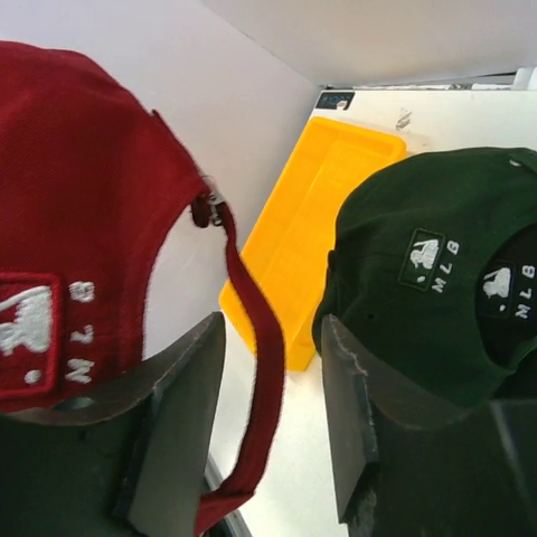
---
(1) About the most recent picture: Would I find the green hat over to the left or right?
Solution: Right
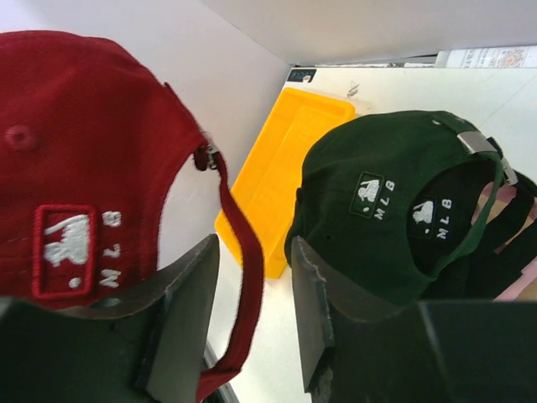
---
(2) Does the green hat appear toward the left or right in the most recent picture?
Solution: Right
